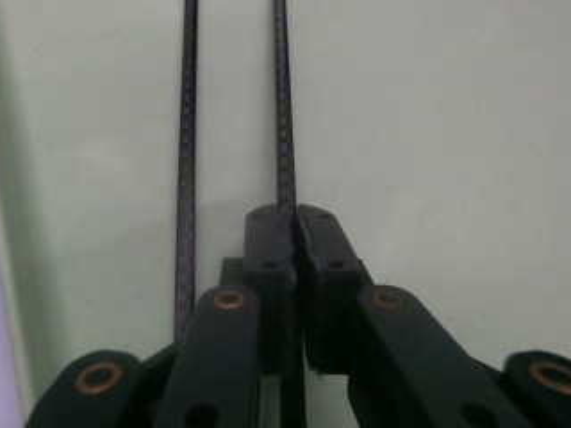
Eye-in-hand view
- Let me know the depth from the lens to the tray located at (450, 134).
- about 15.2 cm
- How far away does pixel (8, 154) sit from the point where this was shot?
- about 9.9 cm
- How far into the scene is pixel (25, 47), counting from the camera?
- about 11.4 cm
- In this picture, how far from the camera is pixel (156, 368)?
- about 6.1 cm
